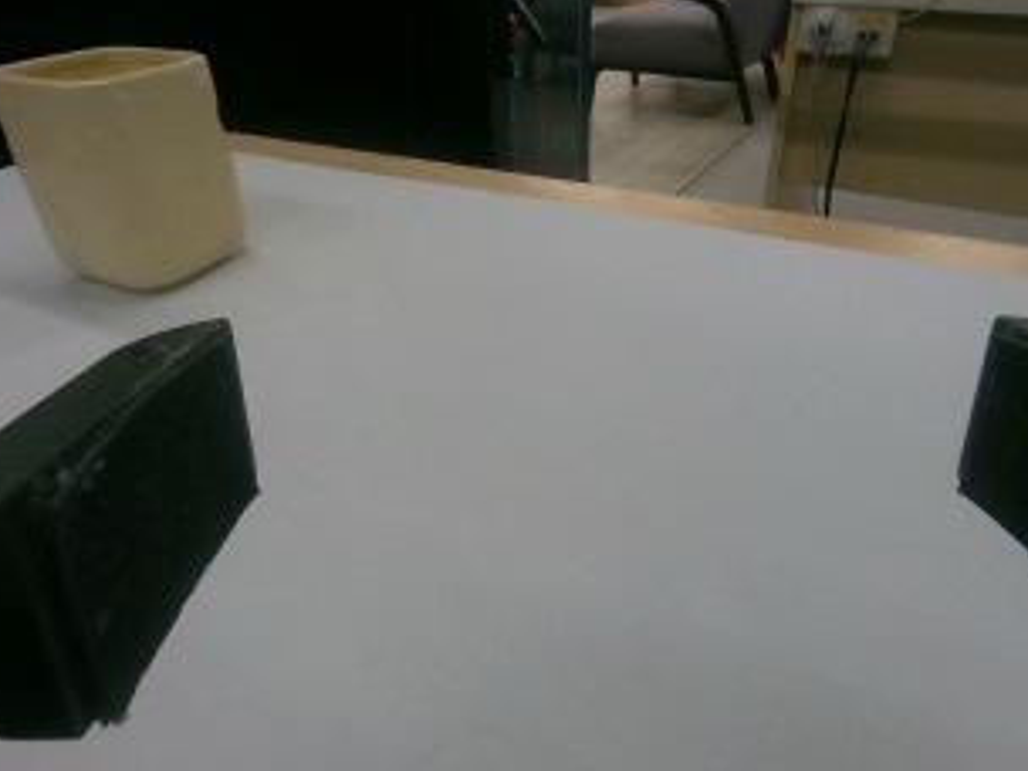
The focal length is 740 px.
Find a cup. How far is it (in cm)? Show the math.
Position in the image: (120, 143)
Edges: (27, 191), (226, 139)
Span in pixels = √((226 − 27)² + (191 − 139)²) = 206 px
True span ≈ 10.3 cm
Distance = focal length × true span / span in pixels = 740 × 10.3 / 206 = 37.0 cm
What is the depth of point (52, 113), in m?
0.343
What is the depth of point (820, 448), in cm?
27.8
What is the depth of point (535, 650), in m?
0.207
